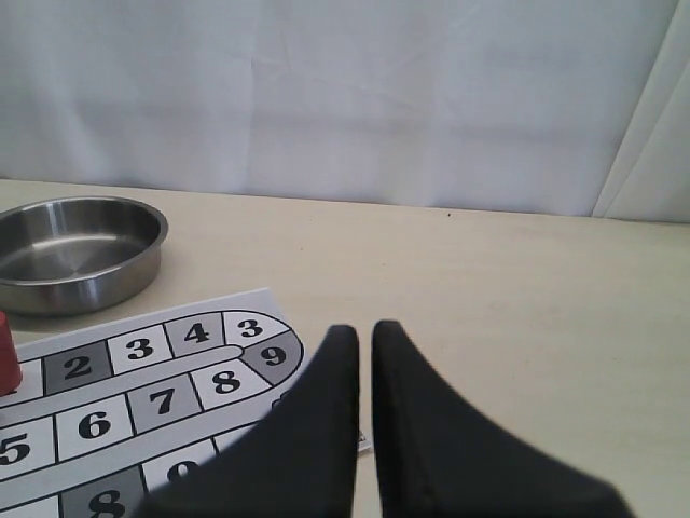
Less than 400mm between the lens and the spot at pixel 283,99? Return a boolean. False
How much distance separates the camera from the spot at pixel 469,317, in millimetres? 501mm.
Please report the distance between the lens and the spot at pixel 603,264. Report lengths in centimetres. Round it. 61cm.
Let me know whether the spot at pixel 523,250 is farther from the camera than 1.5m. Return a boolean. False
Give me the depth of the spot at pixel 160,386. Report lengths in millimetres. 401mm.
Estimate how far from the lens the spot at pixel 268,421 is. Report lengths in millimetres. 77mm.
